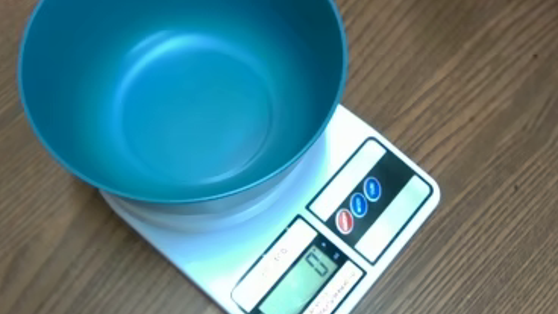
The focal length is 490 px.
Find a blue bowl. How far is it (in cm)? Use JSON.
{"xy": [184, 62], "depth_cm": 31.9}
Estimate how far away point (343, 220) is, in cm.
31.0
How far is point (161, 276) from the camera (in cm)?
31.9
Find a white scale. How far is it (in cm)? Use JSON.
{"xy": [285, 258], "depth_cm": 30.1}
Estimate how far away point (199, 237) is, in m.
0.301
